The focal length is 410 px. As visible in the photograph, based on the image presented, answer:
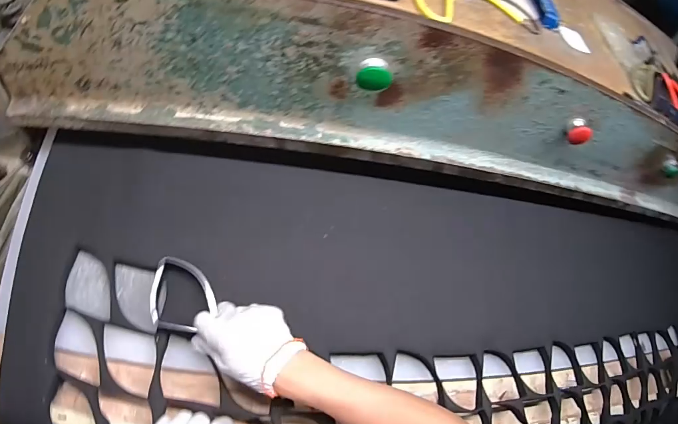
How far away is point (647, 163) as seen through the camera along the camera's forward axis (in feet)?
2.06

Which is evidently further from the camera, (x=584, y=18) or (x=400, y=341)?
(x=584, y=18)

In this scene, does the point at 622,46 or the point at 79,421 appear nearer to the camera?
the point at 79,421

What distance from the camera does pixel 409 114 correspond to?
20.35 inches

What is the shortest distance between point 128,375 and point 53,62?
1.346 ft

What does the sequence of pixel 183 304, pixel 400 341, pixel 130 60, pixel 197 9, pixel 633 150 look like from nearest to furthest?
pixel 197 9 → pixel 130 60 → pixel 183 304 → pixel 400 341 → pixel 633 150

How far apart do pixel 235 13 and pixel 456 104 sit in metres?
0.29

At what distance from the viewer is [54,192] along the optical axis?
18.23 inches

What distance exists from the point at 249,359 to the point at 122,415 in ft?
0.69

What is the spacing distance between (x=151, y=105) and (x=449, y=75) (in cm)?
37.2

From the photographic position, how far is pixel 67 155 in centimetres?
48.6

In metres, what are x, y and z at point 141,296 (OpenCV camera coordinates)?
(-0.253, 0.111, 0.476)

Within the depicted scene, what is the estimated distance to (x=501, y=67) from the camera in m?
0.44

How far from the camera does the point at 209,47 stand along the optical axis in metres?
0.40

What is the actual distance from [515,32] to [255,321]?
485 millimetres

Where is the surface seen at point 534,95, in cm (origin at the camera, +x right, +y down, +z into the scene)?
(26.1, -15.1, 47.8)

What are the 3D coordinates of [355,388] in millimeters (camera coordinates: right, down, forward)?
(21, 186, 404)

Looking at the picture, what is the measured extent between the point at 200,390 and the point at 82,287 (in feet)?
0.68

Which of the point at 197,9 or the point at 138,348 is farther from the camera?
the point at 138,348

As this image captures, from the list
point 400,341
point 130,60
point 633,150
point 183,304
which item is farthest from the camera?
point 633,150

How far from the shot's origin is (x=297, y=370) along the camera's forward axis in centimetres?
40.8

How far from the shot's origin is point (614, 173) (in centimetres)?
65.6

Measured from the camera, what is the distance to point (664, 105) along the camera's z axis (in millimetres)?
526
